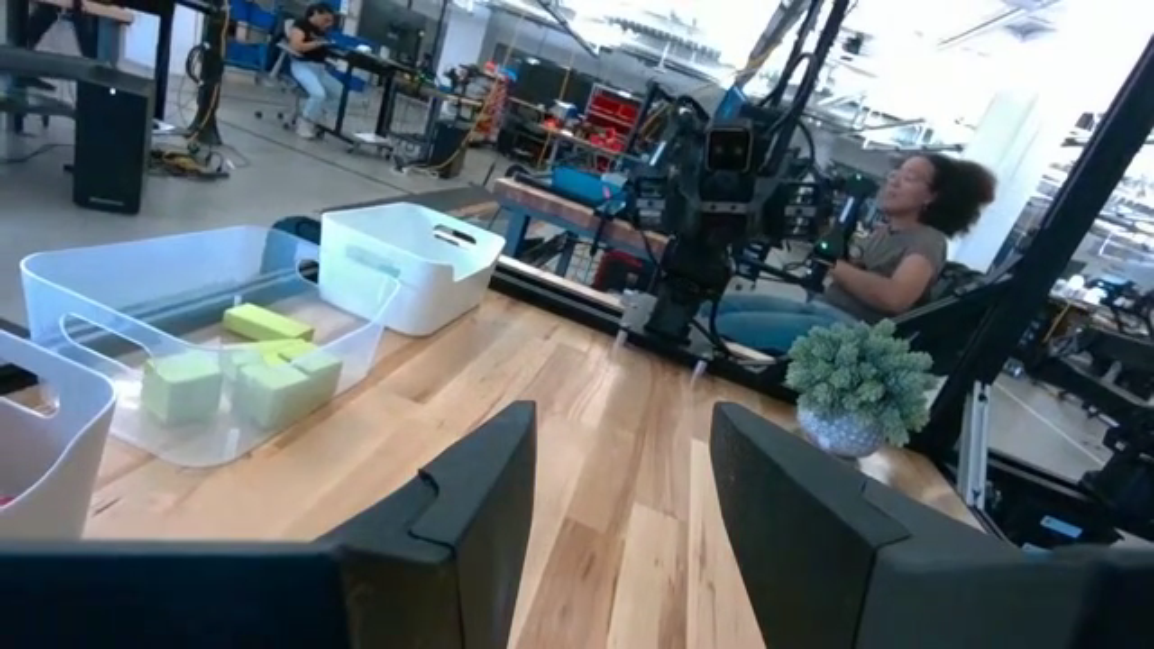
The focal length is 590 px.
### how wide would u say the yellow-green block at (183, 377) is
The real width of the yellow-green block at (183, 377) is roughly 4.1 centimeters.

